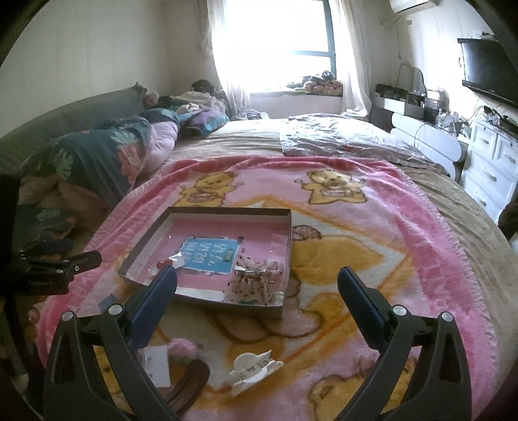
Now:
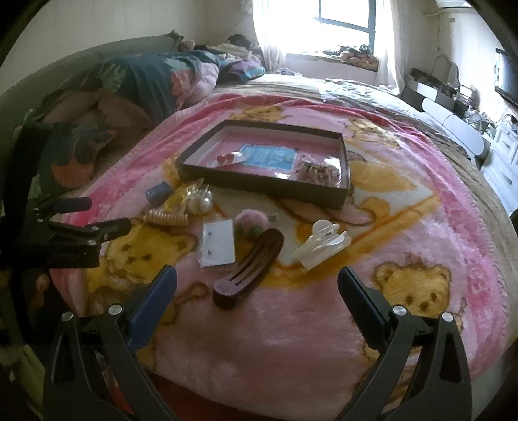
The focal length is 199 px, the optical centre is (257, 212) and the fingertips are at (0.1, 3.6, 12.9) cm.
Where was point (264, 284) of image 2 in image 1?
[196, 406]
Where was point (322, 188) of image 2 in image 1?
[253, 307]
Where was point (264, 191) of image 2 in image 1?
[200, 307]
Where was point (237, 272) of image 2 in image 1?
[172, 396]
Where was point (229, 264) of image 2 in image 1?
[166, 387]
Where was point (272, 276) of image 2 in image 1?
[203, 399]
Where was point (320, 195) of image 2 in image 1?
[253, 311]
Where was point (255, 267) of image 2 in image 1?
[185, 394]
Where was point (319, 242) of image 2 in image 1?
[242, 375]
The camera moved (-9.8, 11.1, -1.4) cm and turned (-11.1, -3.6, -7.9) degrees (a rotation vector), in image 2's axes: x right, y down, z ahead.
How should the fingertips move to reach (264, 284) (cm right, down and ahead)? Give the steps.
Match in image 1: (196, 406)
Lens distortion: too large to triangulate
Depth ≈ 20.3 cm
Right of the camera ≈ 0.8 cm
Down from the camera ≈ 7.7 cm
From the fingertips = (right, down, depth) - fingertips = (0.8, 7.7, 20.3) - (0.1, 3.6, 12.9) = (0.7, 4.1, 7.4) cm
Between the fingers? no
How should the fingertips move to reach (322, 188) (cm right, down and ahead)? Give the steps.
Match in image 1: (253, 307)
Lens distortion: too large to triangulate
Depth ≈ 27.5 cm
Right of the camera ≈ 9.4 cm
Down from the camera ≈ -3.4 cm
From the fingertips = (right, down, depth) - fingertips = (9.4, -3.4, 27.5) - (0.1, 3.6, 12.9) = (9.3, -7.0, 14.6) cm
Between the fingers? no
